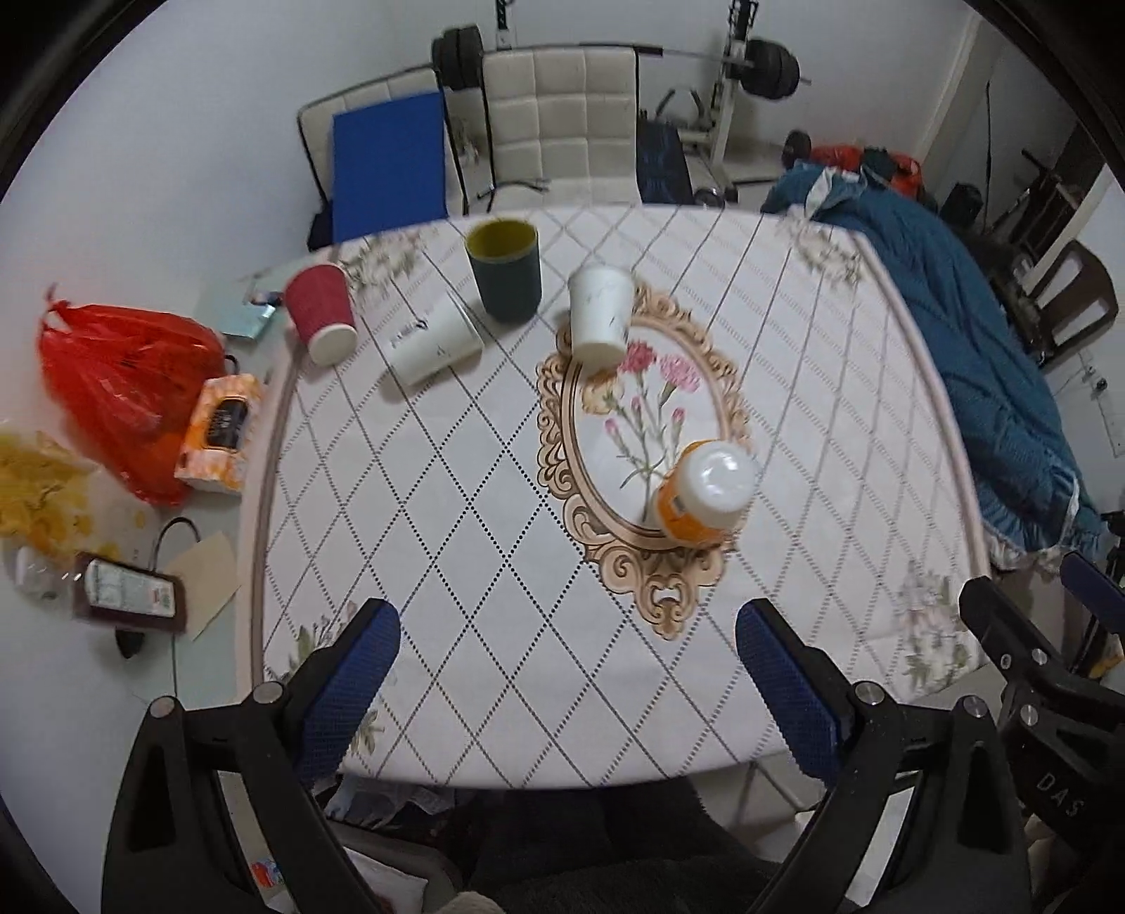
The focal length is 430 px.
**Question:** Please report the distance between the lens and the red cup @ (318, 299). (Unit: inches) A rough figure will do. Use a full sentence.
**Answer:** From the viewpoint of this photo, the red cup @ (318, 299) is 16 inches away.

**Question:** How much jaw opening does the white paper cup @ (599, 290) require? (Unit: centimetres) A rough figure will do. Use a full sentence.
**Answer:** A gripper closing on the white paper cup @ (599, 290) needs an opening of about 6 centimetres.

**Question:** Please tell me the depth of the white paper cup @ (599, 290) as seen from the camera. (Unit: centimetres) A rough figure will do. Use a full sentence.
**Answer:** Seen from the camera, the white paper cup @ (599, 290) lies at a depth of 38 centimetres.

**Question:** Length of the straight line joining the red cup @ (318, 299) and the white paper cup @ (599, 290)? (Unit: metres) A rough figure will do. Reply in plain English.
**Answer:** Straight-line distance, the red cup @ (318, 299) to the white paper cup @ (599, 290): 0.31 metres.

